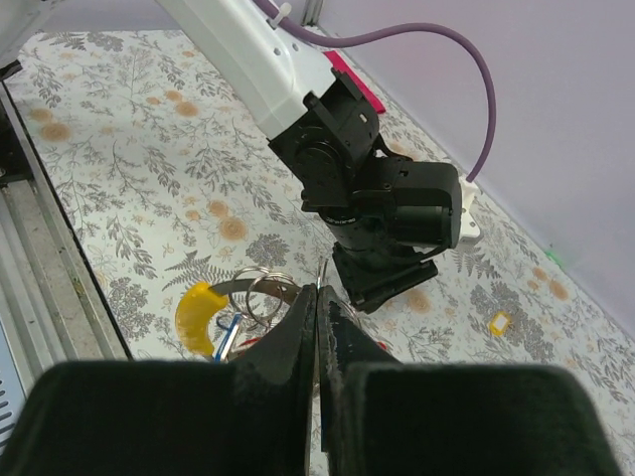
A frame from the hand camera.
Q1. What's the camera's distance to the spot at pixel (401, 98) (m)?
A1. 0.925 m.

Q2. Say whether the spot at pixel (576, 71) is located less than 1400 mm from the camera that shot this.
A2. Yes.

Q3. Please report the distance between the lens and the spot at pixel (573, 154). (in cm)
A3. 68.2 cm.

